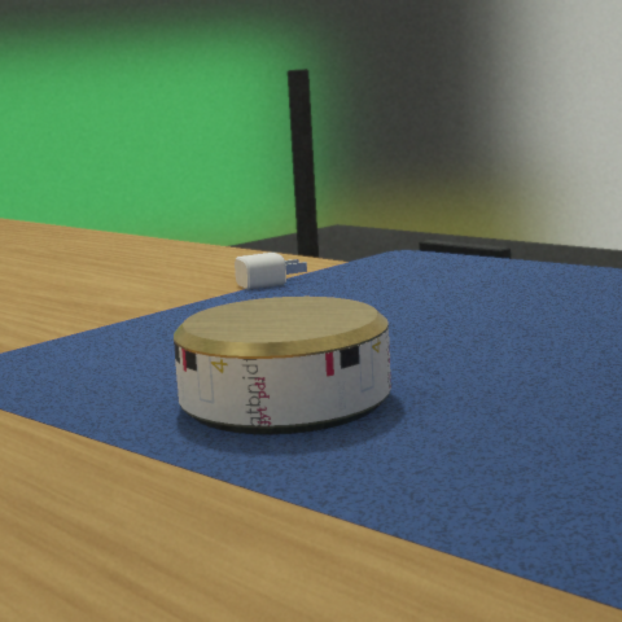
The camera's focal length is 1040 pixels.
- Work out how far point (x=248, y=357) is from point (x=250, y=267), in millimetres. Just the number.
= 266
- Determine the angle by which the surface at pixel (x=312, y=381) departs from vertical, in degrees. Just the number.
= 0
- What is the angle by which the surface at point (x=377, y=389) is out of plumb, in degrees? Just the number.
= 0
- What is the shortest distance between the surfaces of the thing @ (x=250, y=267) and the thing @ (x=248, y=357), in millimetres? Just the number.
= 182
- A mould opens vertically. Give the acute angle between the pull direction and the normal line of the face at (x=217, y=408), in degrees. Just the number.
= 90
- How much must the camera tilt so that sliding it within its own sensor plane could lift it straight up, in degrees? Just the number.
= 13
